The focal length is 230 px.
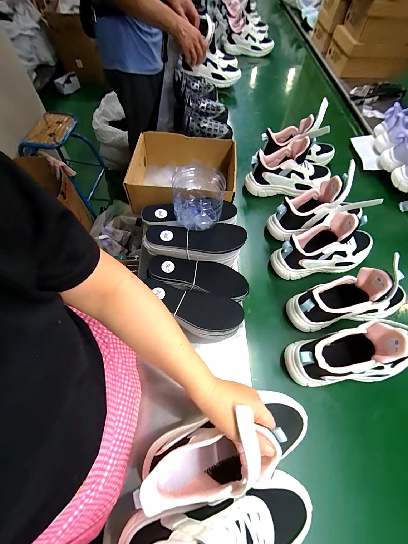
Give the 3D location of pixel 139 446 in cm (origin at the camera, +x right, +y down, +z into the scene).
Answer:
(-12.7, 34.4, 43.5)

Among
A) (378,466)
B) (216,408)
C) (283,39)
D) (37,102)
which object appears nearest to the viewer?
(216,408)

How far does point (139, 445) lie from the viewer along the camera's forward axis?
0.44 m

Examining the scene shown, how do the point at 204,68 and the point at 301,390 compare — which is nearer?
the point at 301,390

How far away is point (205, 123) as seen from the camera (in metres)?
0.67

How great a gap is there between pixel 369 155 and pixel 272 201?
0.43 meters

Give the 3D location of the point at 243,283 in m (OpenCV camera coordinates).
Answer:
(0.081, 0.024, 0.472)

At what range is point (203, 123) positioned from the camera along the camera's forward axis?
2.183 feet

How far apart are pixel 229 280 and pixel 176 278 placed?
0.11m

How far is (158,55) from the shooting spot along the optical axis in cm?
98.0

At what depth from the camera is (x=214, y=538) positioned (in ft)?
0.80

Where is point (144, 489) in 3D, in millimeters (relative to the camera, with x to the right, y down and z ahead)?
(-71, 259, 263)

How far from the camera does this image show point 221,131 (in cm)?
67.5

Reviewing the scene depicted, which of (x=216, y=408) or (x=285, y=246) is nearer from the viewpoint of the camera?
(x=216, y=408)

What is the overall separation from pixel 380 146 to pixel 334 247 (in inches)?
23.02

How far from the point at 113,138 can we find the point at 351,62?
1.45 metres

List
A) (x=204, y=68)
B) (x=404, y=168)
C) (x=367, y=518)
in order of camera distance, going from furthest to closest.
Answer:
(x=204, y=68), (x=404, y=168), (x=367, y=518)

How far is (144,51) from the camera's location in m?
0.92

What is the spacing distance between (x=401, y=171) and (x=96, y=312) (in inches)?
37.20

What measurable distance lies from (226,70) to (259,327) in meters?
1.10

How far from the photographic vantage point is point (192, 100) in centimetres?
70.9

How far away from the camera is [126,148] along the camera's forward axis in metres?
1.61

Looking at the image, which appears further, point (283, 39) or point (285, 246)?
point (283, 39)
